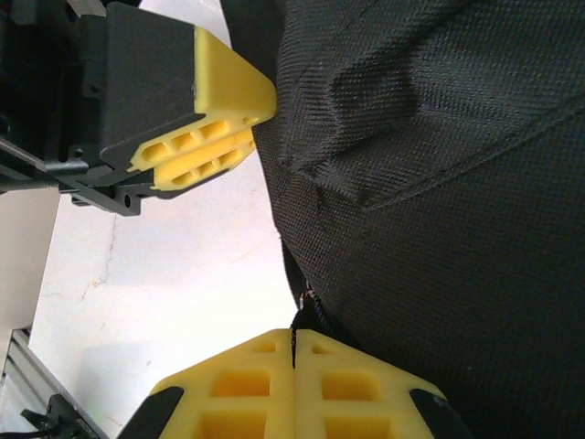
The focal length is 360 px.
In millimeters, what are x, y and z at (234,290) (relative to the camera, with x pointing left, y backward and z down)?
(46, -298, 60)

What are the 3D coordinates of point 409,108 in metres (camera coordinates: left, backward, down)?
(-0.033, -0.098, -0.030)

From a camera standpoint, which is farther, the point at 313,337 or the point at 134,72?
the point at 134,72

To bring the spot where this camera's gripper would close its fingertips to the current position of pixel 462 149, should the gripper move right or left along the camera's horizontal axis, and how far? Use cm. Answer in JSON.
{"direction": "right", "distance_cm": 4.2}

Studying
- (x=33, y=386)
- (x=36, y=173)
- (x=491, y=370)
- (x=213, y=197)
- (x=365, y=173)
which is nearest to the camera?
(x=491, y=370)

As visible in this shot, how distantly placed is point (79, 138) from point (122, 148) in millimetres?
20

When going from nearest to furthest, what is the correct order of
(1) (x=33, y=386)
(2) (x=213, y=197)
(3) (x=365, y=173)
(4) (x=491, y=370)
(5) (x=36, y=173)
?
(4) (x=491, y=370), (3) (x=365, y=173), (5) (x=36, y=173), (2) (x=213, y=197), (1) (x=33, y=386)

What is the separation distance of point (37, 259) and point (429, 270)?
690 millimetres

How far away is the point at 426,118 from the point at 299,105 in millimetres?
36

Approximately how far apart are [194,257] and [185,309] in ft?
0.161

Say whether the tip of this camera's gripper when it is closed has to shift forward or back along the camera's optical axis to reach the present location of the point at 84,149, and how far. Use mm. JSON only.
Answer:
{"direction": "forward", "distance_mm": 31}

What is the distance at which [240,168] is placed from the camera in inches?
12.44

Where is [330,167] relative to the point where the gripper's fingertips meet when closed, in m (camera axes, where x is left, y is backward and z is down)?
(-0.011, -0.013, -0.049)

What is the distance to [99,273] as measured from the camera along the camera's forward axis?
0.447 meters

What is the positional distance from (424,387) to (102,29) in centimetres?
15.6

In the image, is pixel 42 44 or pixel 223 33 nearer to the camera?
pixel 42 44

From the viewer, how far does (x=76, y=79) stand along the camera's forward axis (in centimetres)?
13.0

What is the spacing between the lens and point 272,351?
0.080 m

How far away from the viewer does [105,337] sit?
415 mm

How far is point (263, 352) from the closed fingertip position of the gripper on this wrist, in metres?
0.018

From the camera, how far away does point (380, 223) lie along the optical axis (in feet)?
0.337

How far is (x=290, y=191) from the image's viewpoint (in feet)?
0.409

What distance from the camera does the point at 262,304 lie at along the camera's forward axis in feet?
0.910

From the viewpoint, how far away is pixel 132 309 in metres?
0.388

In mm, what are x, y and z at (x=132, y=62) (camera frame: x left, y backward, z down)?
(57, -128, -56)

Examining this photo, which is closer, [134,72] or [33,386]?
[134,72]

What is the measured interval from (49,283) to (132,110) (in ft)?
1.760
